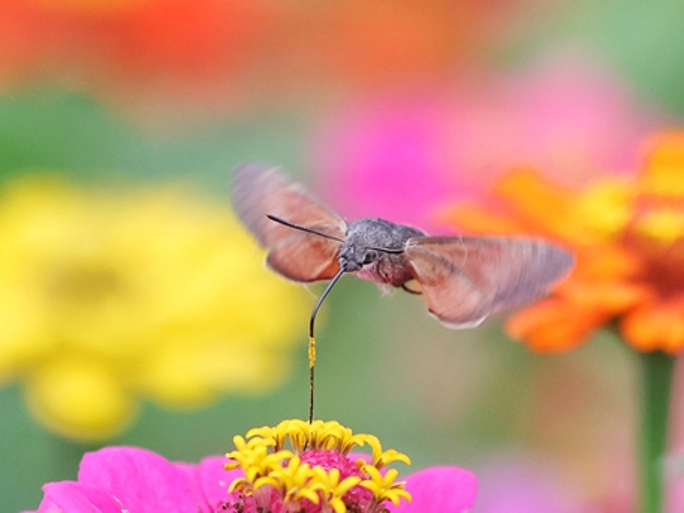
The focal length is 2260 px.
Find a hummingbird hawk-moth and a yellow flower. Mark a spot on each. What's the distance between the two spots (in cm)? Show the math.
Hummingbird hawk-moth: pixel (392, 253), depth: about 26.5 cm
Yellow flower: pixel (77, 301), depth: about 38.5 cm
Difference in the image plane: about 6.2 cm
Depth difference = 38.5 - 26.5 = 12.0 cm
Total distance = sqrt(difference in the image plane^2 + depth difference^2) = sqrt(6.2^2 + 12.0^2) = 13.5 cm
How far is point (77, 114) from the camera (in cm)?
54.3
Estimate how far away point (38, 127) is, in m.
0.533
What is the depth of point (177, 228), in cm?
43.0
